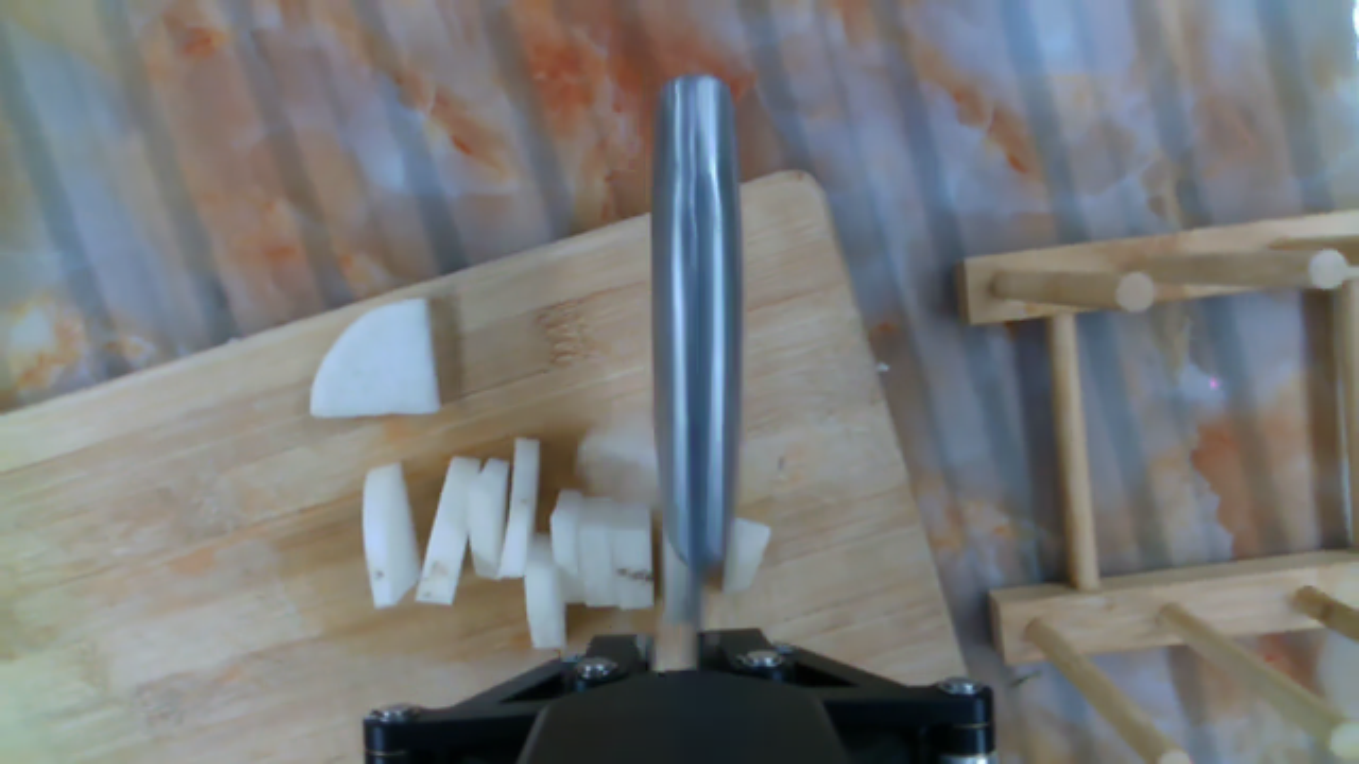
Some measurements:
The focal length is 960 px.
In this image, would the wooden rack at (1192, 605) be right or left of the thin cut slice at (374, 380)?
Right
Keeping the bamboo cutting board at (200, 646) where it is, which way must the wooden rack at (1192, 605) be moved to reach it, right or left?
Left
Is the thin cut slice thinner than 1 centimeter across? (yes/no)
No
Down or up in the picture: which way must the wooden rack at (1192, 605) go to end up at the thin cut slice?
Up
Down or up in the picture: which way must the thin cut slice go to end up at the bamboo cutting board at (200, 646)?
Down
